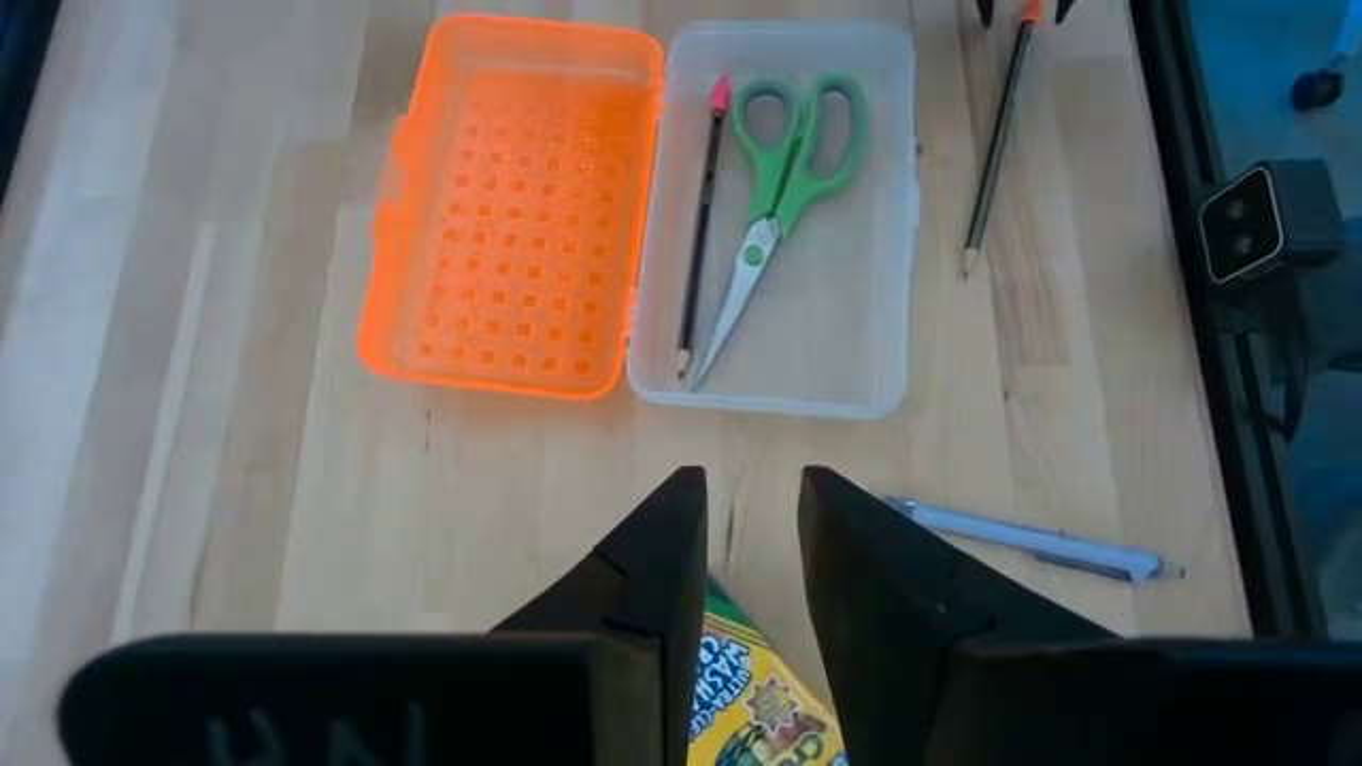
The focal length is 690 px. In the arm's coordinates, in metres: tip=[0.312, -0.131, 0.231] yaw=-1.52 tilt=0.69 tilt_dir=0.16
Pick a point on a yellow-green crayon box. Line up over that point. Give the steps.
Yellow-green crayon box: at (762, 724)
Where the gripper would land: (754, 590)
Gap right in the image ≈ 0.002 m
Gap up in the image ≈ -0.055 m
Image right, in the arm's axes = (cos(yaw), sin(yaw)) = (cos(-1.52), sin(-1.52)) = (0.051, -0.999)
Image up, in the arm's axes = (-sin(yaw), cos(yaw)) = (0.999, 0.051)
Move = gap right · image right + gap up · image up = 0.002 · (0.051, -0.999) + (-0.055) · (0.999, 0.051) = (-0.055, -0.005) m
Goal = tip + move = (0.312, -0.131) + (-0.055, -0.005) = (0.257, -0.136) m
Length of the move = √((-0.055)² + (-0.005)²) = 0.055 m
Lined up to begin with (within 0.02 m)? 0.055 ≥ 0.02, so no
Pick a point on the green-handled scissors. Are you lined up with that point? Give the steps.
Green-handled scissors: at (788, 184)
Where the gripper would land: (754, 590)
Gap right in the image ≈ 0.025 m
Gap up in the image ≈ 0.213 m
Image right, in the arm's axes = (cos(yaw), sin(yaw)) = (cos(-1.52), sin(-1.52)) = (0.051, -0.999)
Image up, in the arm's axes = (-sin(yaw), cos(yaw)) = (0.999, 0.051)
Move = gap right · image right + gap up · image up = 0.025 · (0.051, -0.999) + 0.213 · (0.999, 0.051) = (0.214, -0.014) m
Goal = tip + move = (0.312, -0.131) + (0.214, -0.014) = (0.526, -0.145) m
Length of the move = √(0.214² + (-0.014)²) = 0.214 m
Lined up (within 0.02 m)? 0.214 ≥ 0.02, so no
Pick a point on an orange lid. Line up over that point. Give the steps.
Orange lid: at (513, 201)
Where the gripper would land: (754, 590)
Gap right in the image ≈ -0.131 m
Gap up in the image ≈ 0.216 m
Image right, in the arm's axes = (cos(yaw), sin(yaw)) = (cos(-1.52), sin(-1.52)) = (0.051, -0.999)
Image up, in the arm's axes = (-sin(yaw), cos(yaw)) = (0.999, 0.051)
Move = gap right · image right + gap up · image up = -0.131 · (0.051, -0.999) + 0.216 · (0.999, 0.051) = (0.209, 0.142) m
Goal = tip + move = (0.312, -0.131) + (0.209, 0.142) = (0.521, 0.011) m
Length of the move = √(0.209² + 0.142²) = 0.253 m
Lined up to begin with (within 0.02 m)? 0.253 ≥ 0.02, so no
